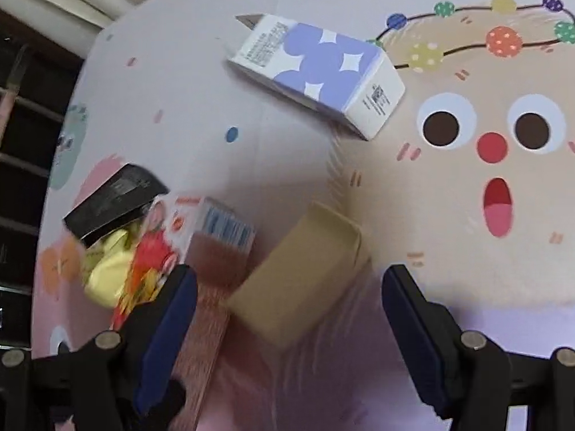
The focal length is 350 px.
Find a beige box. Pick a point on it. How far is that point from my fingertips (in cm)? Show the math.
Where the fingertips would meet: pixel (292, 274), depth ≈ 12.9 cm
Beige box: pixel (303, 277), depth ≈ 12.6 cm
Ahead = object depth - fingertip depth = 12.6 - 12.9 = -0.3 cm
Right of the fingertips ≈ 0.4 cm
Down from the fingertips ≈ 0.0 cm
Total distance = sqrt(ahead^2 + right^2 + down^2) = sqrt((-0.3)^2 + 0.4^2 + 0.0^2) = 0.5 cm
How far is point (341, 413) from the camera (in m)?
0.136
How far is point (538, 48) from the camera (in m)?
0.135
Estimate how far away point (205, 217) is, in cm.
15.5
